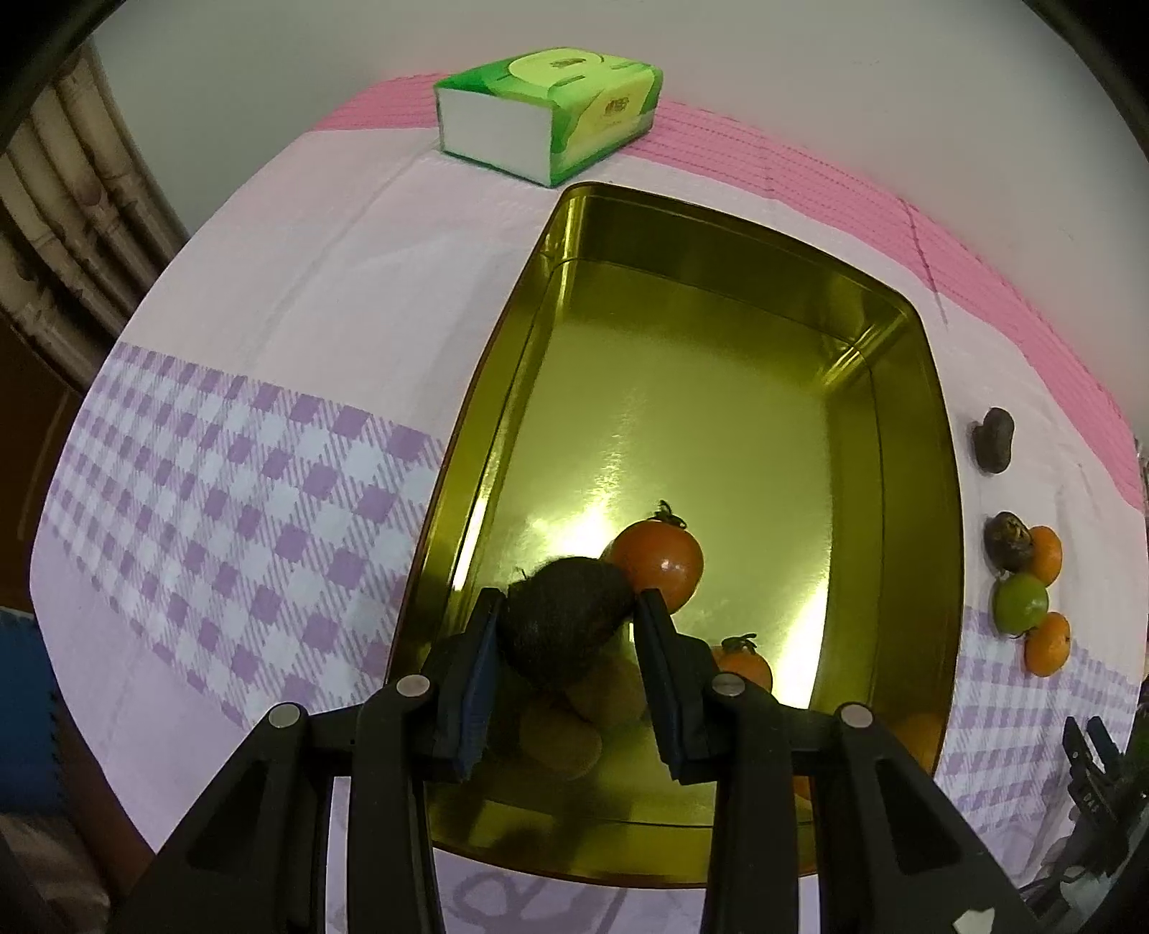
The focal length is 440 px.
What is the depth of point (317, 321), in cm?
17.7
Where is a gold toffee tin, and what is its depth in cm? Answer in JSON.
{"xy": [898, 459], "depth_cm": 16.0}
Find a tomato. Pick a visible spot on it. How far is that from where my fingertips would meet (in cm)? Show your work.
Where the fingertips would meet: at (571, 603), depth ≈ 13.1 cm
Tomato: at (659, 565), depth ≈ 13.2 cm
Ahead = object depth − fingertip depth = 13.2 − 13.1 = 0.1 cm
Right of the fingertips ≈ 2.7 cm
Down from the fingertips ≈ -1.1 cm
Distance = √(ahead² + right² + down²) = √(0.1² + 2.7² + (-1.1)²) = 2.9 cm
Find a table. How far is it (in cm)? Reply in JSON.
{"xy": [238, 401], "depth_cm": 16.0}
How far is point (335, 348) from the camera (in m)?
0.172
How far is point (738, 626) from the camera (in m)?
0.147
